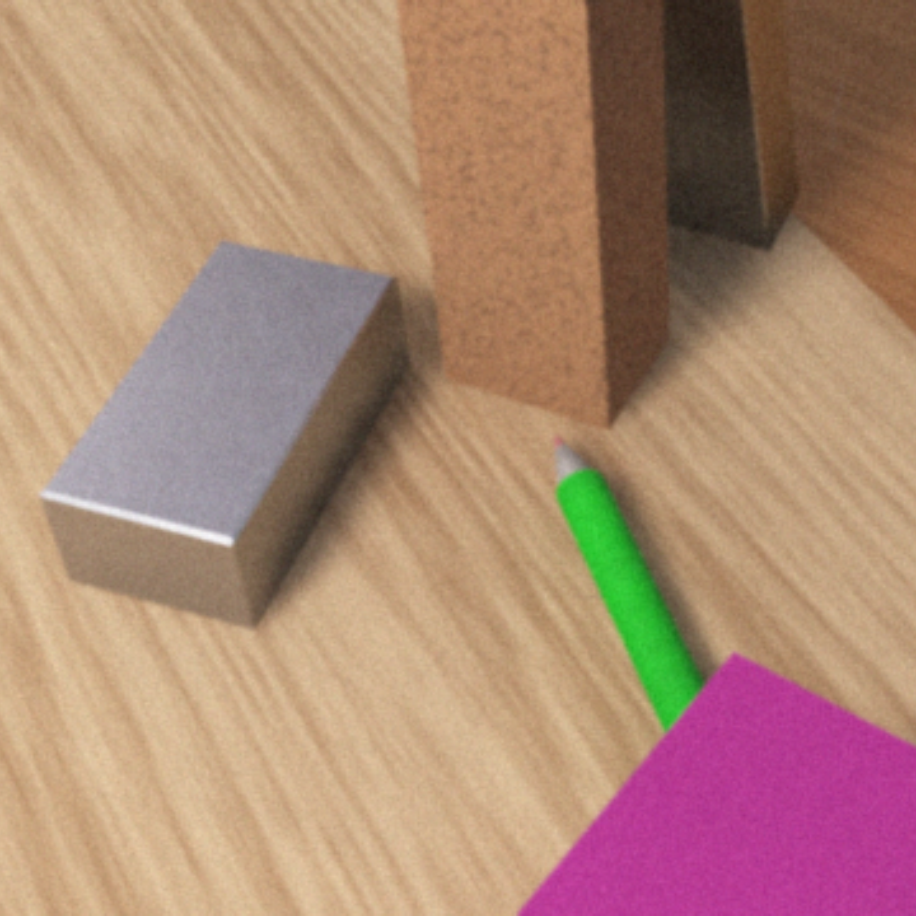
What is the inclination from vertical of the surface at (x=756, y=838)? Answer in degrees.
90 deg
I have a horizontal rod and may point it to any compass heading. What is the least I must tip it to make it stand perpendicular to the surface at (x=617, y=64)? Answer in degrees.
0 deg
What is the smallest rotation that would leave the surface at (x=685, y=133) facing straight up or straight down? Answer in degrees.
78 deg
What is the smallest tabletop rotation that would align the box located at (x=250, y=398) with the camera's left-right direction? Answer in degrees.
68 deg
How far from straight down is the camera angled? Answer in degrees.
44 deg
